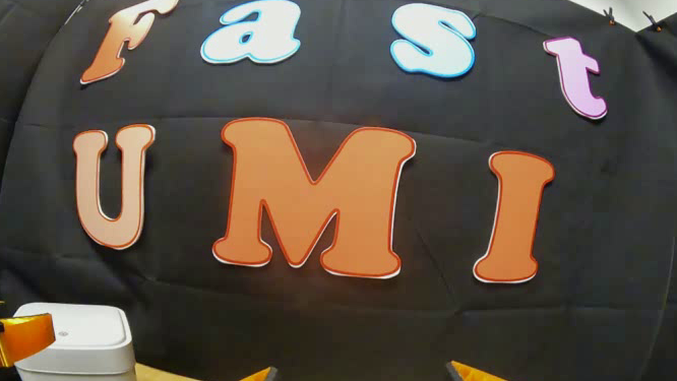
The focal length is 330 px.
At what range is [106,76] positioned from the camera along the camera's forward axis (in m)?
0.746

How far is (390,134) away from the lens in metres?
0.736

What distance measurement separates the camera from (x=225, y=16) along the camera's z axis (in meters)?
0.831

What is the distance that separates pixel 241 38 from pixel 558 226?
100.9cm

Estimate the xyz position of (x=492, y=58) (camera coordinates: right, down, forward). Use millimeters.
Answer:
(420, -443, 812)

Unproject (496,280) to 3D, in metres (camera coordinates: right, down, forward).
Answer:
(0.380, 0.229, 0.709)

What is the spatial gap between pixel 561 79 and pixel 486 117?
0.362 meters

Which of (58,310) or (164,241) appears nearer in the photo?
(58,310)

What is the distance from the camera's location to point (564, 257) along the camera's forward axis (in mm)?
721

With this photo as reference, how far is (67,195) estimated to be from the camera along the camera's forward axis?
2.307ft

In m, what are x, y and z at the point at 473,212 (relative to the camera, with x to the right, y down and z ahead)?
(0.312, 0.048, 0.732)

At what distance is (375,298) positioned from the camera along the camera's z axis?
0.699 metres

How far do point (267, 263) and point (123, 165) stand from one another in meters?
0.479

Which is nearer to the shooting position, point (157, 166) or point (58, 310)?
point (58, 310)

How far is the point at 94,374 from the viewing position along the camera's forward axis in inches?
13.76

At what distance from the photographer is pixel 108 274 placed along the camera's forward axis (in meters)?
0.696

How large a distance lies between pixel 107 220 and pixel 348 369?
747mm

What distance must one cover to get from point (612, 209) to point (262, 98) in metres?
1.018

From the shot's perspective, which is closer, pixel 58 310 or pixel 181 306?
pixel 58 310

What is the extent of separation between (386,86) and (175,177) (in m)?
0.563

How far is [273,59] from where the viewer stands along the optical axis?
2.635ft
